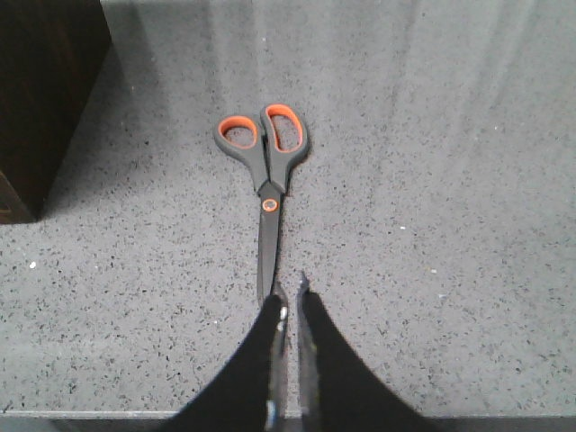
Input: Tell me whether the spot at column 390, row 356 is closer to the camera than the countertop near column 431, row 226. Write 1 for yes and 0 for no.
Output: 1
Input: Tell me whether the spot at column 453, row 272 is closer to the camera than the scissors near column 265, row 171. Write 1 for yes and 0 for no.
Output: 1
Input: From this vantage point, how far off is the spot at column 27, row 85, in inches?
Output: roughly 12.0 in
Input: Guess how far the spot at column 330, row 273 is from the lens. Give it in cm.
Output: roughly 29.2 cm
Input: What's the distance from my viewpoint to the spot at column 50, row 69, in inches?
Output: roughly 13.4 in
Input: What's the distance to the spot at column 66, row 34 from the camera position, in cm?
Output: roughly 36.7 cm
